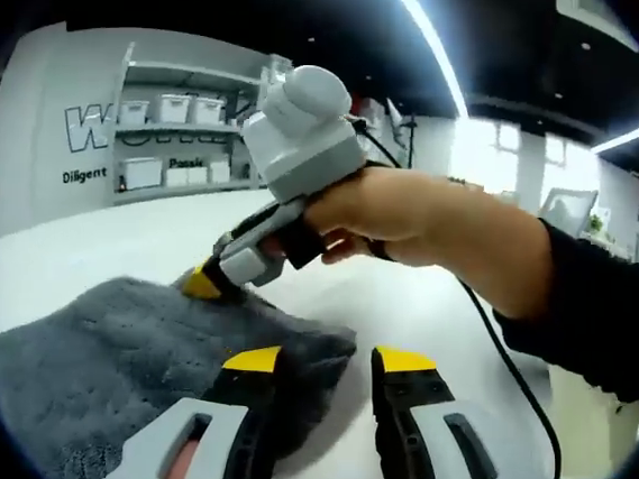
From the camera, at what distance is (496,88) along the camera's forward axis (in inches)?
110.08

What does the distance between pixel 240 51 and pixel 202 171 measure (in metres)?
1.798

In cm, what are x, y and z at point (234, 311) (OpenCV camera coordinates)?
(-6.1, 5.1, 15.7)

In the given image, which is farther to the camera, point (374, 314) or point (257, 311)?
point (374, 314)

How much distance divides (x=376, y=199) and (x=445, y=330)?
0.152 metres

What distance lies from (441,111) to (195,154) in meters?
5.308

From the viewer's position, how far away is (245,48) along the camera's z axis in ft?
7.634

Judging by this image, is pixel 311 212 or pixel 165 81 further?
pixel 165 81

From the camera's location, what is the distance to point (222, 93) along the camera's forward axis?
2333 millimetres

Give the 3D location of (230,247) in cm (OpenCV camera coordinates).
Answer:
(-6.1, 0.5, 15.6)

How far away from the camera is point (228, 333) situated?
136 mm

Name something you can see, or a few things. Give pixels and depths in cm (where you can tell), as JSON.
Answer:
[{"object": "white table", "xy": [411, 312], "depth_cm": 22.8}, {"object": "shelving wall", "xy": [175, 121], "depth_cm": 157.3}, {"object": "grey towel", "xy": [119, 368]}]

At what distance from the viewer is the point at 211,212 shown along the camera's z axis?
2.053 ft

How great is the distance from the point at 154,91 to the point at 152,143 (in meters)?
0.577

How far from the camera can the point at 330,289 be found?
0.269 meters

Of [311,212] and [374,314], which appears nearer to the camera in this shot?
[311,212]

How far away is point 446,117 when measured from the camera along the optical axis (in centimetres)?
468.1

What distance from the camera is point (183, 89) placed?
192.2cm
